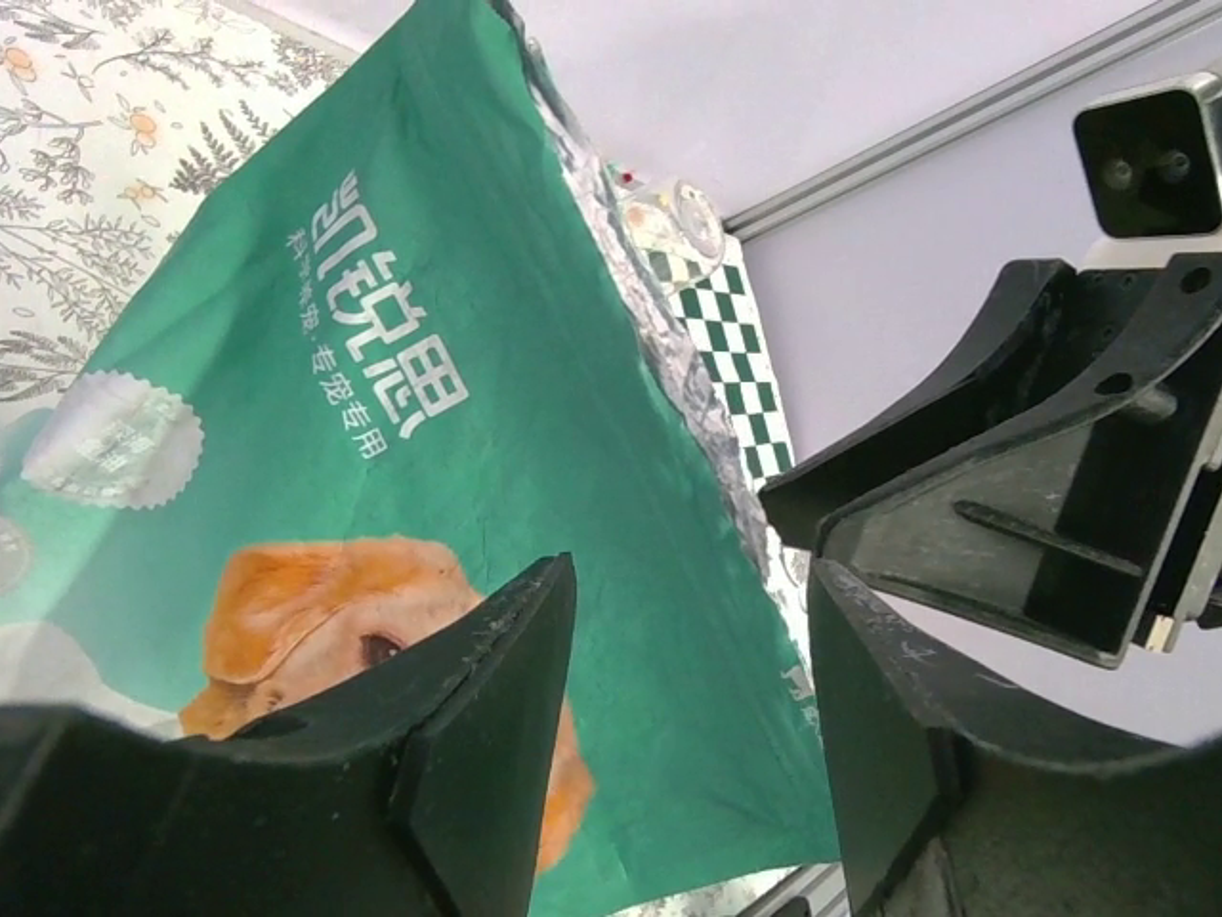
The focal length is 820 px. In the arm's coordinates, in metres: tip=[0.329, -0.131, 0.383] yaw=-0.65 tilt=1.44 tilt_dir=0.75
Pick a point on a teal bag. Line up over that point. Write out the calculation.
Teal bag: at (365, 381)
Where the gripper would land: (11, 751)
Error right in the image ≈ -0.030 m, ignoring height (the point only appears right of the landing spot because of the viewpoint)
Error up in the image ≈ 0.055 m
Image right, in the arm's axes = (cos(yaw), sin(yaw)) = (cos(-0.65), sin(-0.65)) = (0.796, -0.605)
Image up, in the arm's axes = (-sin(yaw), cos(yaw)) = (0.605, 0.796)
Move = error right × image right + error up × image up = -0.030 × (0.796, -0.605) + 0.055 × (0.605, 0.796) = (0.009, 0.062) m
New position = tip + move = (0.329, -0.131) + (0.009, 0.062) = (0.338, -0.069) m
Length of the move = √(0.009² + 0.062²) = 0.063 m
Lined up to begin with (within 0.02 m)? 0.063 ≥ 0.02, so no
